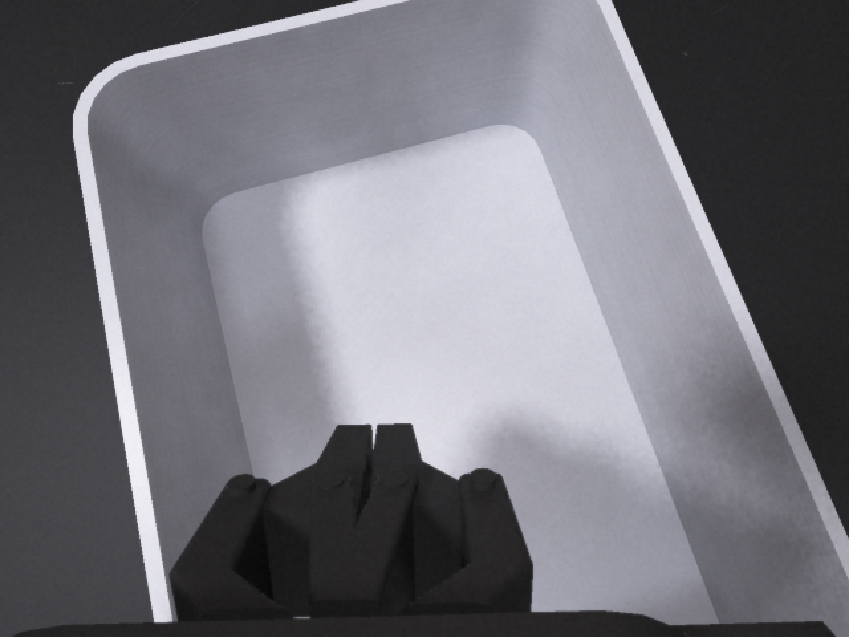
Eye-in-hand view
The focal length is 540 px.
the bin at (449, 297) lateral offset from jaws:
right by 0.8 in
gripper approach offset of the bin:
3.6 in
the surface at (795, 150) lateral displacement relative to the gripper:
right by 6.5 in
hand-frame displacement to the surface at (752, 482):
right by 3.7 in / down by 0.5 in / forward by 0.5 in
